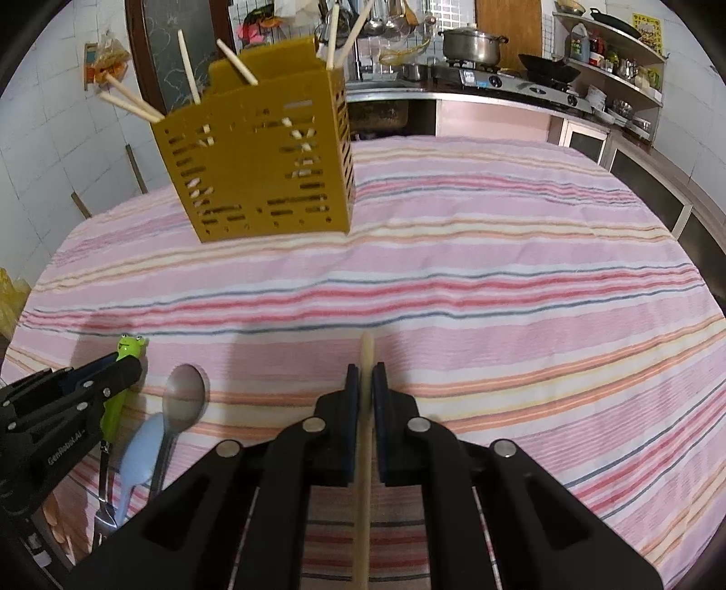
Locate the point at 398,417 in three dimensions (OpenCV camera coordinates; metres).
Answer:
(0.011, 0.039, 0.086)

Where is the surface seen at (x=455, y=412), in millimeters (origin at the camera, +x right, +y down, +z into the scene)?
(44, 55, 121)

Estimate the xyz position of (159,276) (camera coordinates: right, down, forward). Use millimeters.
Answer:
(-190, -20, 208)

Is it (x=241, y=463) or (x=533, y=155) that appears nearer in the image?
(x=241, y=463)

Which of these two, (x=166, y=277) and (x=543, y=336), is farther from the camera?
(x=166, y=277)

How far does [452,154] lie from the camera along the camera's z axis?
29.7 cm

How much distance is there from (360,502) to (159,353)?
0.533ft

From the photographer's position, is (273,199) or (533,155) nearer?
(273,199)

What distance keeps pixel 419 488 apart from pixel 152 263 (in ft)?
0.960

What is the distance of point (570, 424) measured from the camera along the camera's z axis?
0.344 ft

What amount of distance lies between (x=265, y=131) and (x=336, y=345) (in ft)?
0.493

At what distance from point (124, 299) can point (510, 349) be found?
0.315 meters

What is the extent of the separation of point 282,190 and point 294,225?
0.033 meters

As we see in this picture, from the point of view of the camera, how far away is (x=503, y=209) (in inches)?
8.66

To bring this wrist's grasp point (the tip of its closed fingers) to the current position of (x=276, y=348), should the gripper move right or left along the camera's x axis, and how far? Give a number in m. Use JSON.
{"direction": "left", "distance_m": 0.051}

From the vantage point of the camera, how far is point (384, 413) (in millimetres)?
87

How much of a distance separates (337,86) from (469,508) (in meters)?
0.224

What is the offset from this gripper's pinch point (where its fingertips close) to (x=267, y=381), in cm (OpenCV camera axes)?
(-5.4, 0.8, 1.1)

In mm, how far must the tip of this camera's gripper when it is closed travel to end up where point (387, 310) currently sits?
45

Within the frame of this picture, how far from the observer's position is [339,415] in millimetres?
85

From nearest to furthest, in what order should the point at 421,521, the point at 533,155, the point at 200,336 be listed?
1. the point at 421,521
2. the point at 200,336
3. the point at 533,155

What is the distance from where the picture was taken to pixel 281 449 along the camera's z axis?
66mm

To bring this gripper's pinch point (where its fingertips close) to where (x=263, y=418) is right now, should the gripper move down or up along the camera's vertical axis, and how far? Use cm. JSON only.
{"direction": "down", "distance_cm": 2.5}

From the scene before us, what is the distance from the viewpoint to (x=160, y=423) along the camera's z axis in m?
0.121

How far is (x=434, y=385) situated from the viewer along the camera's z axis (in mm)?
131

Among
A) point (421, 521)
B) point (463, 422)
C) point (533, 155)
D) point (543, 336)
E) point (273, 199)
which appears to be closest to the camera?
point (421, 521)

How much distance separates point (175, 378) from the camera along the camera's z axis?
0.465 ft
